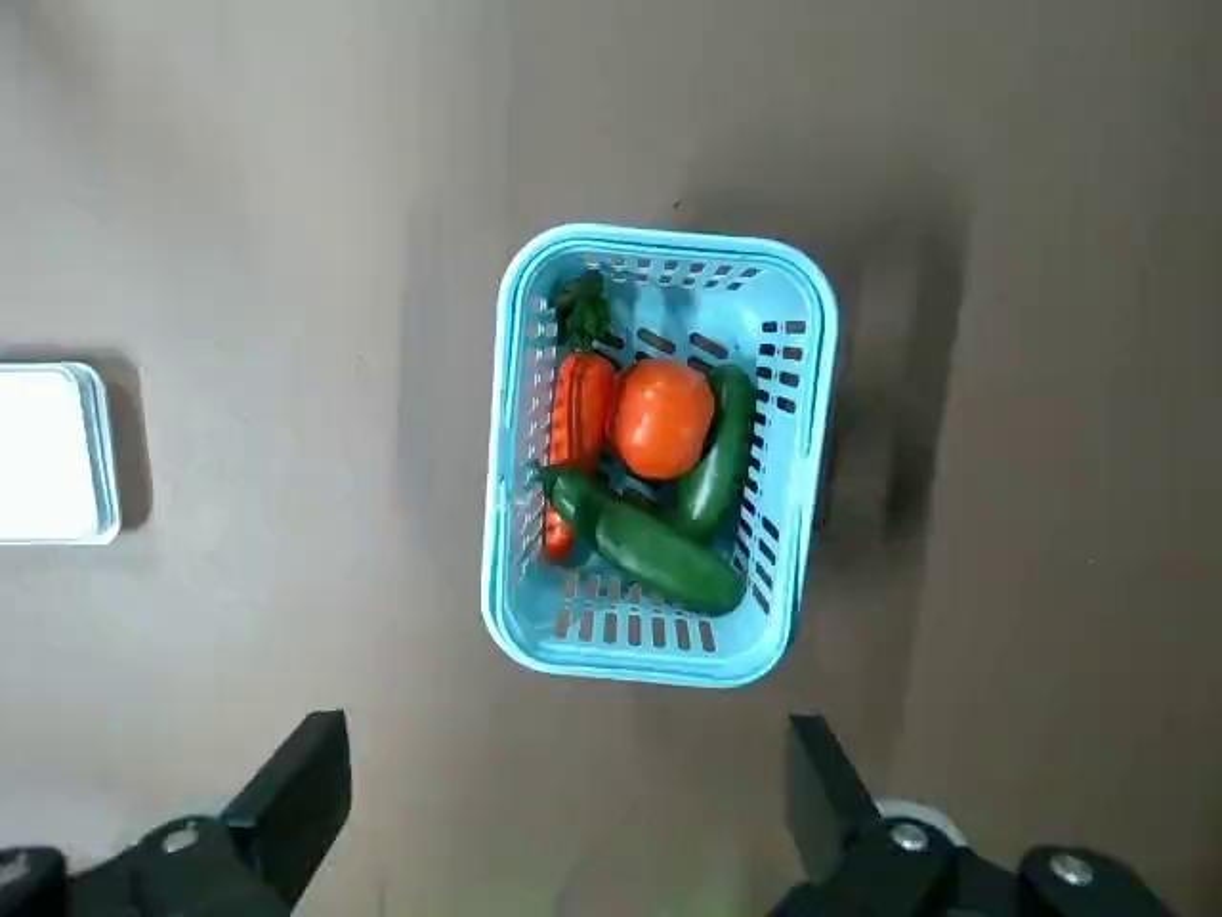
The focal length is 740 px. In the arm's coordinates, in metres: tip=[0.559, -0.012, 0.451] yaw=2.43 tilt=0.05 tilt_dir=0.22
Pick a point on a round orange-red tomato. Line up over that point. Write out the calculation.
Round orange-red tomato: pixel (661, 417)
Spot straight below the gripper: (618, 456)
Gap right in the picture: about 0.031 m
Gap up in the picture: about 0.030 m
Picture right, in the arm's axes = (cos(yaw), sin(yaw)) = (cos(2.43), sin(2.43)) = (-0.757, 0.653)
Picture up, in the arm's axes = (-sin(yaw), cos(yaw)) = (-0.653, -0.757)
Move = gap right * picture right + gap up * picture up = 0.031 * (-0.757, 0.653) + 0.030 * (-0.653, -0.757) = (-0.043, -0.002) m
New position = tip + move = (0.559, -0.012) + (-0.043, -0.002) = (0.516, -0.014) m
Distance to move = sqrt((-0.043)^2 + (-0.002)^2) = 0.043 m
Already lined up (within 0.02 m)? 0.043 >= 0.02, so no
